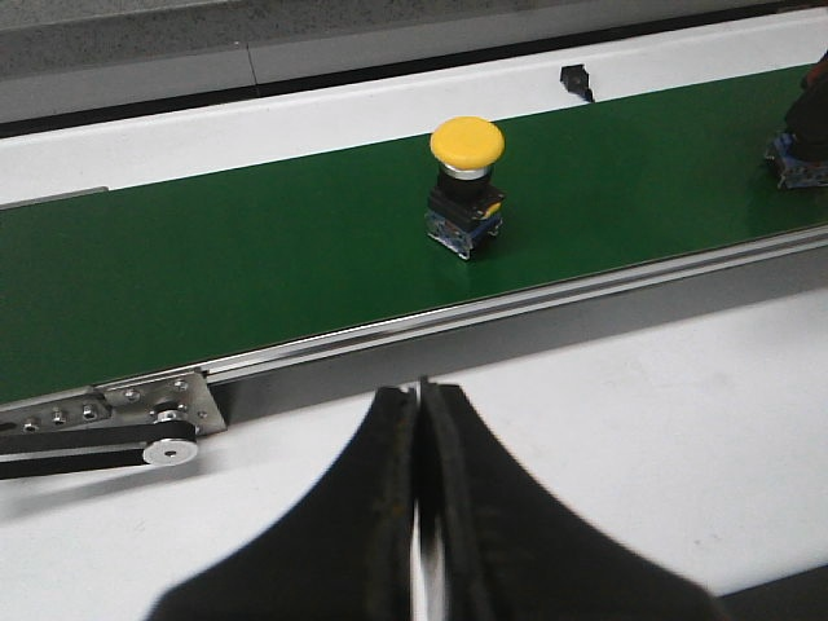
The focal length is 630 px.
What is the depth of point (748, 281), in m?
0.445
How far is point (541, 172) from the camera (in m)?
0.417
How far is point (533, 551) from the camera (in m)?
0.066
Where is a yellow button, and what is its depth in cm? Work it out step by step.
Pixel: (467, 142)
Edges: (430, 142), (503, 142)
Size in the image = 503 − 430 = 73 px
Real size ≈ 3.7 cm
Depth = focal length × real size / size in the image = 630 × 3.7 / 73 = 31.9 cm
